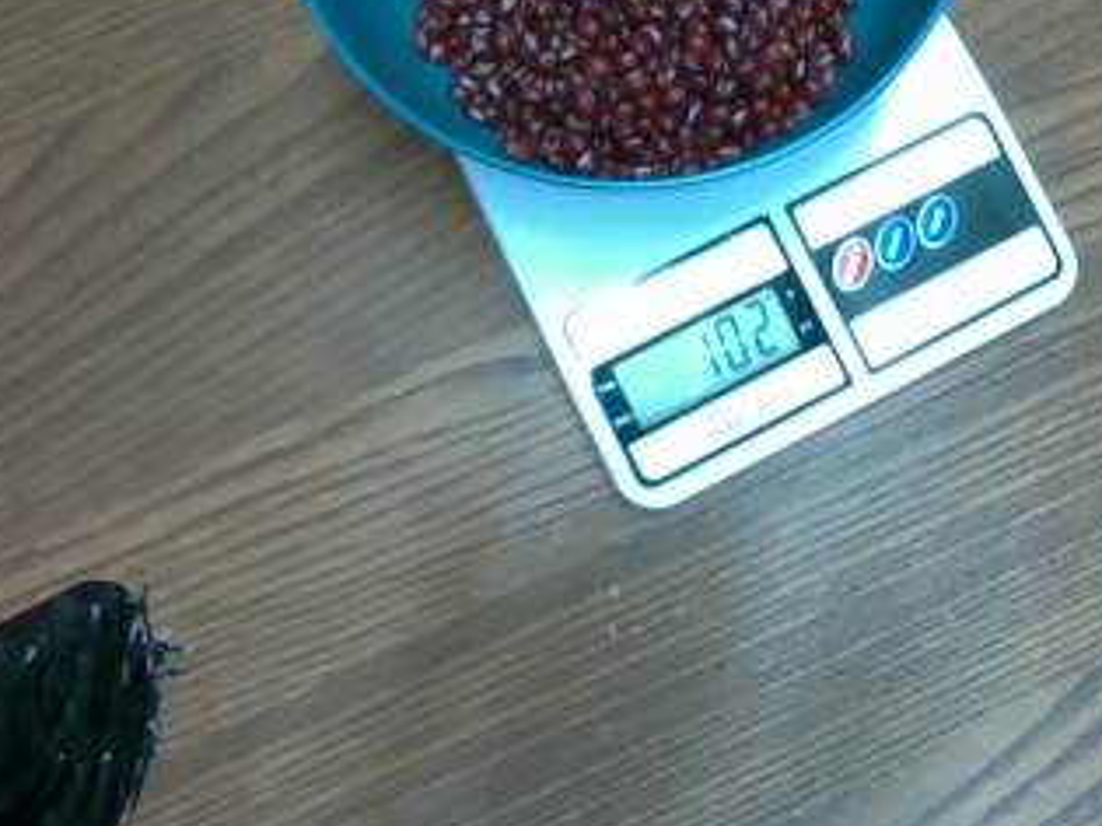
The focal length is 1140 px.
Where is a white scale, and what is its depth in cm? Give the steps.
Location: (746, 299)
Opposite edges: (552, 341), (1002, 116)
Size in the image = √((1002 − 552)² + (341 − 116)²) = 503 px
Actual size ≈ 15.1 cm
Depth = focal length × actual size / size in the image = 1140 × 15.1 / 503 = 34.2 cm
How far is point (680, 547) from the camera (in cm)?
33.6
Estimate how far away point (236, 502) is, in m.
0.337
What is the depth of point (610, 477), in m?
0.340
